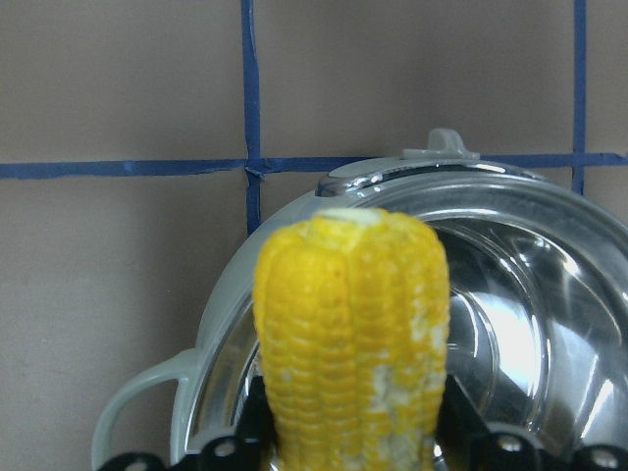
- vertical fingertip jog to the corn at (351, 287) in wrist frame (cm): up by 4.8
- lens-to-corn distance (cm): 12.1
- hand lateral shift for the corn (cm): left by 0.3
